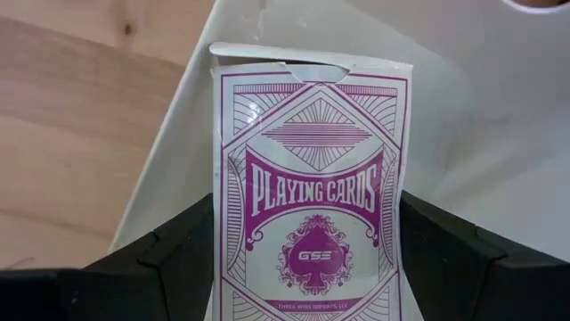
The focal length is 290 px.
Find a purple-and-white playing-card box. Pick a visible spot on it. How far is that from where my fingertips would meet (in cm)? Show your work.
Where the fingertips would meet: pixel (311, 208), depth ≈ 10.9 cm
Purple-and-white playing-card box: pixel (312, 134), depth ≈ 8.4 cm
Forward = object depth - fingertip depth = 8.4 - 10.9 = -2.5 cm
Right of the fingertips ≈ -0.2 cm
Down from the fingertips ≈ -2.5 cm
Straight-line distance = √(forward² + right² + down²) = √((-2.5)² + (-0.2)² + (-2.5)²) = 3.5 cm
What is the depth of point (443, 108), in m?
0.152
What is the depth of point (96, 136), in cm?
13.9
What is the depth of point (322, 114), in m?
0.084
